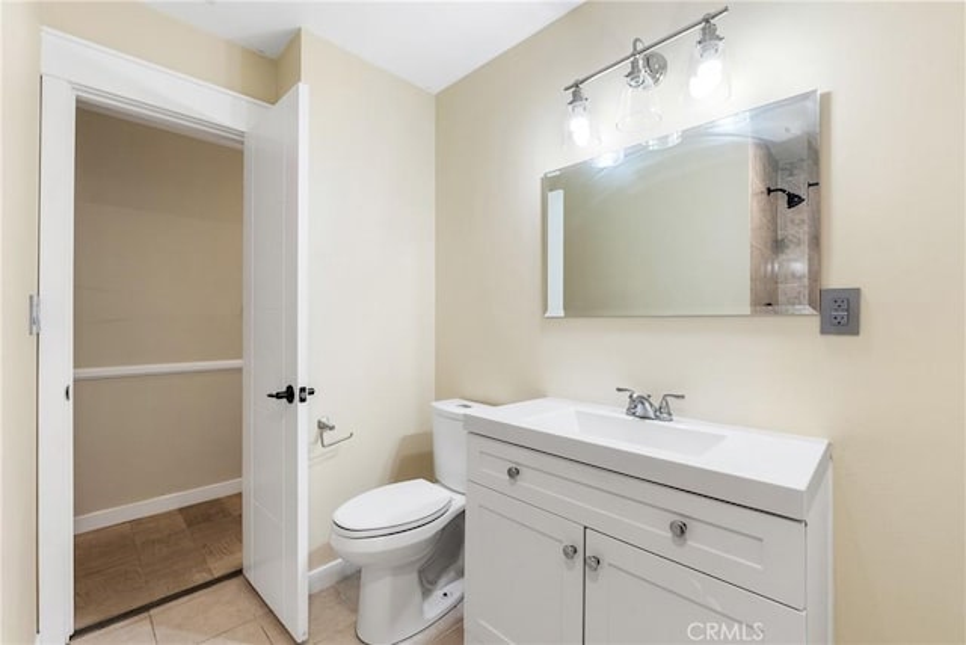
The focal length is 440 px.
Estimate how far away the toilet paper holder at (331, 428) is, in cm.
191.0
